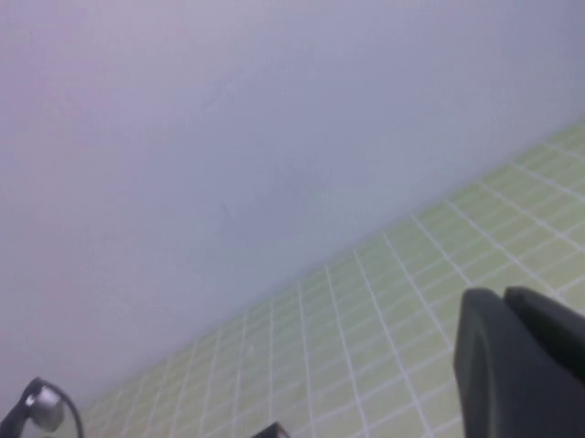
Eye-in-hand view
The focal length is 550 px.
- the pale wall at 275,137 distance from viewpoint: 29.2 in
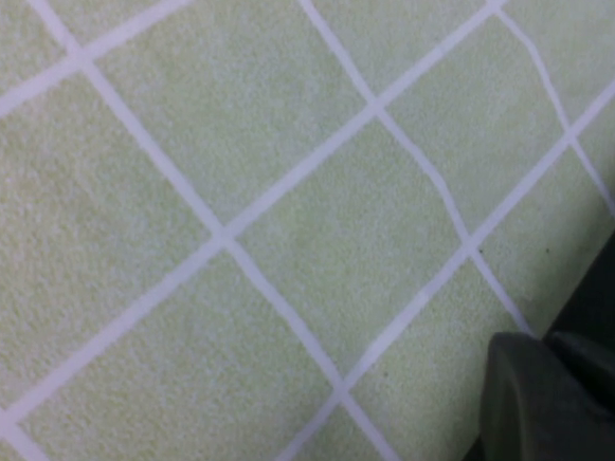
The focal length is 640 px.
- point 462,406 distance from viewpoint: 5.3 in
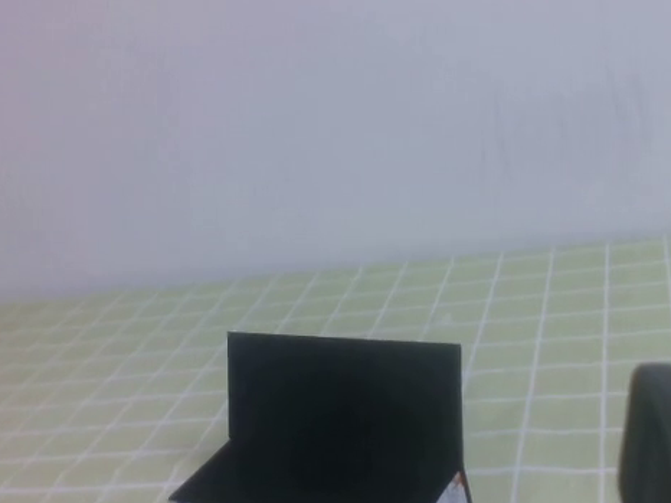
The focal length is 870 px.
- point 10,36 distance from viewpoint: 35.5 in
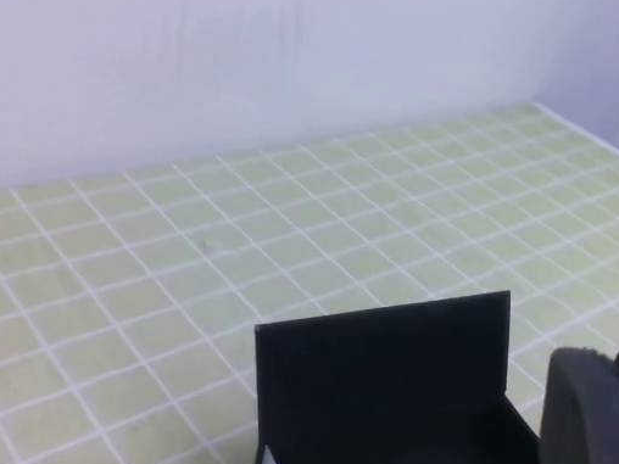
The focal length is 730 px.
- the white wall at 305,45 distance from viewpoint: 28.7 in
